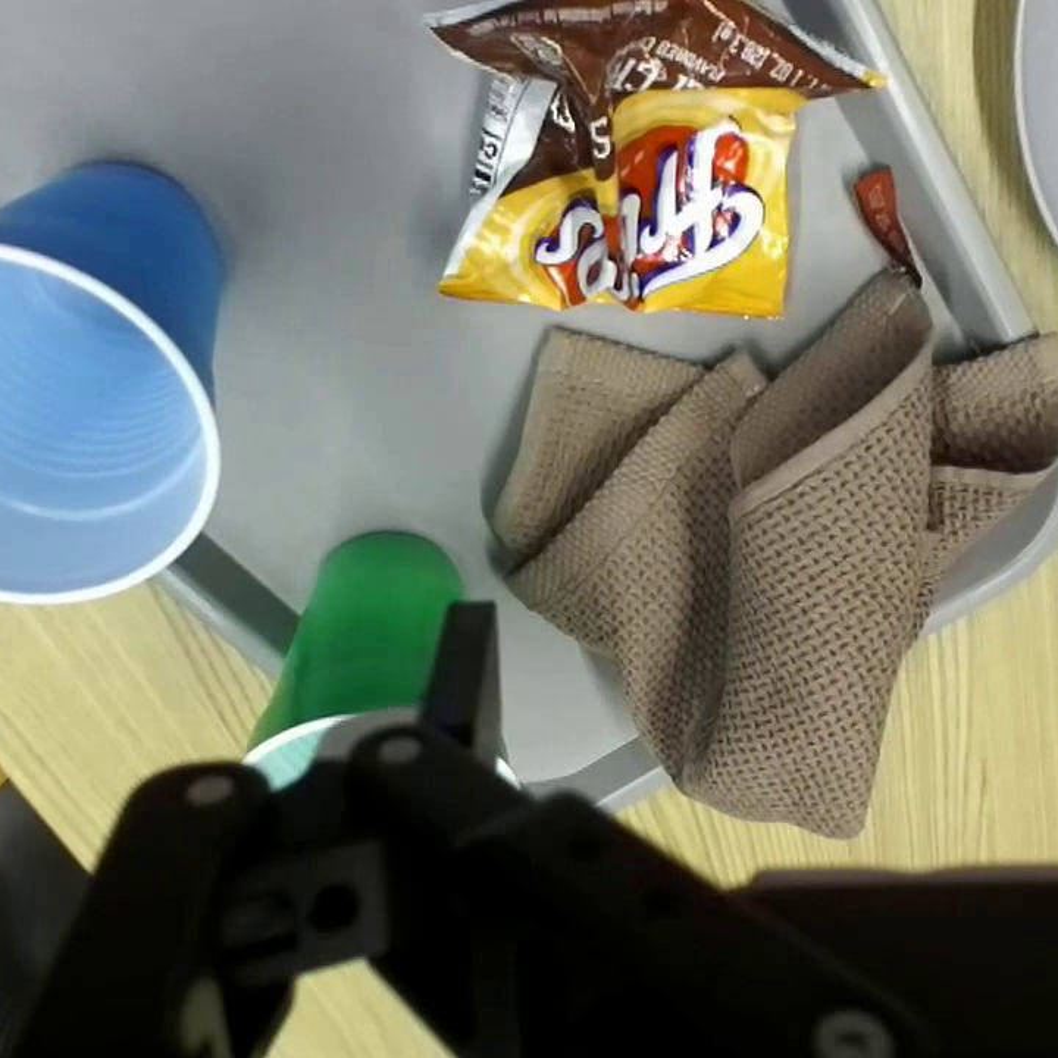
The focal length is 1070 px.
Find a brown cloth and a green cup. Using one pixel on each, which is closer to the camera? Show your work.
Brown cloth: pixel (735, 519), depth ≈ 35.3 cm
Green cup: pixel (357, 666), depth ≈ 32.0 cm
Comparison: 32.0 < 35.3
Answer: green cup
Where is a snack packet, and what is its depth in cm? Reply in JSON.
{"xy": [651, 90], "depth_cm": 29.5}
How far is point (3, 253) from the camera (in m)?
0.216
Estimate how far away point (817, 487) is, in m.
0.335
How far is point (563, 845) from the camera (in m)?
0.091
